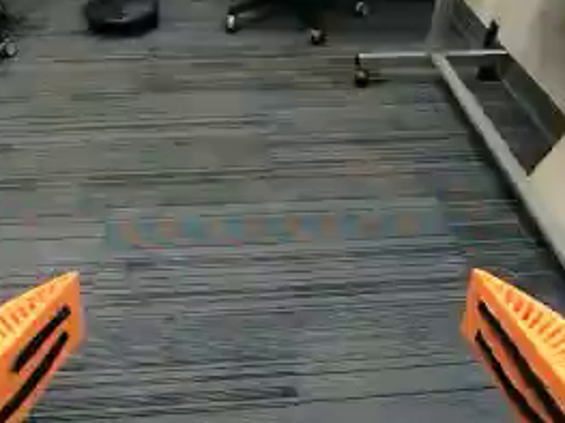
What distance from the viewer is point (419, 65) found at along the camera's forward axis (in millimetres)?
1867

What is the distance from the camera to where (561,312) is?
1.212m

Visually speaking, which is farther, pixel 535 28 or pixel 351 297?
pixel 535 28

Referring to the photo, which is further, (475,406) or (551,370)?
(475,406)

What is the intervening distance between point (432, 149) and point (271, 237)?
2.059 ft

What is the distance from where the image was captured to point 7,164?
4.918ft

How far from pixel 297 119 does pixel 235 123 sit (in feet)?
0.692

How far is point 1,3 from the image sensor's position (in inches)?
84.51

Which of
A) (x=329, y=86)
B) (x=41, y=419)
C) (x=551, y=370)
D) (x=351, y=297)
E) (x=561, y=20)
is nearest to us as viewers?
(x=551, y=370)

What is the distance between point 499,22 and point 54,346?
2098 millimetres

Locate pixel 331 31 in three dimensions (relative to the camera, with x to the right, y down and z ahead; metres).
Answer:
(0.211, -0.795, 2.188)

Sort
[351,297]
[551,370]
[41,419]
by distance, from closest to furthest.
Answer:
1. [551,370]
2. [41,419]
3. [351,297]

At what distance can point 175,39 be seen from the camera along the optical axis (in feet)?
6.887

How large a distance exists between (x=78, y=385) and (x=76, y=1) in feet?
6.520

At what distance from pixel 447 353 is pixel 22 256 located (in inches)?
40.39

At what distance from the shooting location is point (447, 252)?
4.337 ft

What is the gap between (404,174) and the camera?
4.991 feet

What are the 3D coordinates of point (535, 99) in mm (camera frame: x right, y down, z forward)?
(841, -378, 1710)

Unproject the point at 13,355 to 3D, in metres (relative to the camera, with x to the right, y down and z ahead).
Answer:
(-0.077, 0.041, 0.145)

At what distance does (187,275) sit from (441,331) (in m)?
0.592

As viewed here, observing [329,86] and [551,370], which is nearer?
[551,370]

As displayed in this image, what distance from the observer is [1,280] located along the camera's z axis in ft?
3.964

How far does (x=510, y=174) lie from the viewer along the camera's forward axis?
4.507ft
